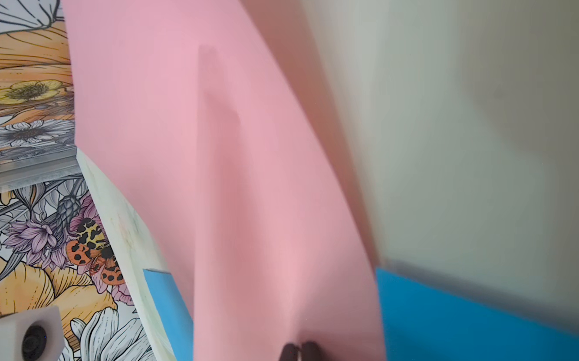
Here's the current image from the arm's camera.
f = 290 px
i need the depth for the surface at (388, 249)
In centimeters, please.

7.1 cm

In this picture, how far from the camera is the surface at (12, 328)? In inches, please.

6.5 in

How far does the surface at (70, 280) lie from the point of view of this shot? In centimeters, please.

60.7 cm

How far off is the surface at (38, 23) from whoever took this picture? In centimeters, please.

19.9 cm

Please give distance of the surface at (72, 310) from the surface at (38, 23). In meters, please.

0.598 m

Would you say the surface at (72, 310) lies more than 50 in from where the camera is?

no

